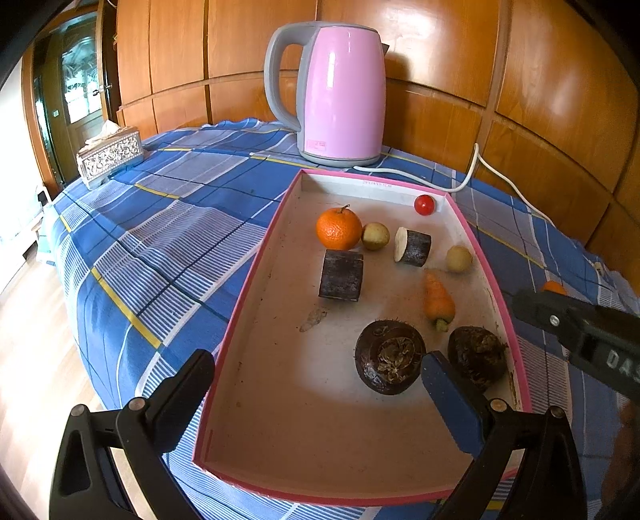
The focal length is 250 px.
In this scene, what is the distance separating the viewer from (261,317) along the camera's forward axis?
16.7 cm

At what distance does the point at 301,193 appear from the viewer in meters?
0.28

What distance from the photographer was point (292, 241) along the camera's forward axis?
8.77 inches

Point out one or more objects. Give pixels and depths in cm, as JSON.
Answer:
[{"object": "round orange tangerine", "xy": [338, 228], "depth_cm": 19.4}, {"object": "red cherry tomato", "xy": [424, 204], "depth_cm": 26.1}, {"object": "shallow pink-rimmed cardboard tray", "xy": [256, 272], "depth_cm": 16.6}]

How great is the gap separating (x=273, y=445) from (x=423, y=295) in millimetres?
156

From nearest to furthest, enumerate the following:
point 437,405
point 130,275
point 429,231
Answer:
point 437,405 < point 130,275 < point 429,231

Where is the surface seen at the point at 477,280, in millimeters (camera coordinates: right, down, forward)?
(144, 1, 188)

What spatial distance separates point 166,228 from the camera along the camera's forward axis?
24.1cm

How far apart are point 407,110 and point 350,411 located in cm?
53.2

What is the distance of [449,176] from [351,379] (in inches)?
16.51

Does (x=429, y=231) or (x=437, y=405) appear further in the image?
(x=429, y=231)

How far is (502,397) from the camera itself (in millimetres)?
121

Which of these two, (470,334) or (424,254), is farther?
(424,254)

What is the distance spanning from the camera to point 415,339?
133mm

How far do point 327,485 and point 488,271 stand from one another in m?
0.20

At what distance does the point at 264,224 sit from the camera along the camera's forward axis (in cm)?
24.8

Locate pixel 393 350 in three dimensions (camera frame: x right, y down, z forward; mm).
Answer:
(42, 40, 129)

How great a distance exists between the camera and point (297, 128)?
1.102 feet
